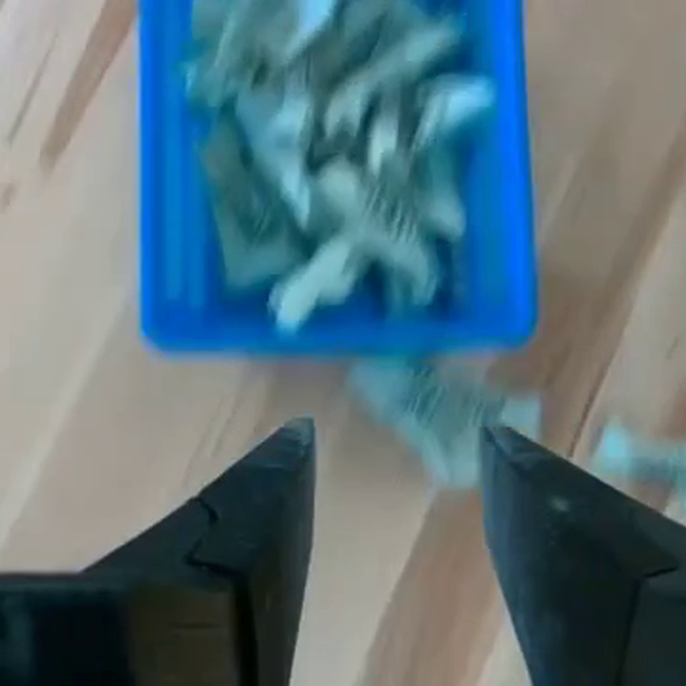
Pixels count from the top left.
- How far does the TCP still need to travel forward to reach the level of the blue basket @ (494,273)? No need to be exact.
- The blue basket: 4 inches.
- The gripper must shift which way to line up with the blue basket, left or right?
- Right.
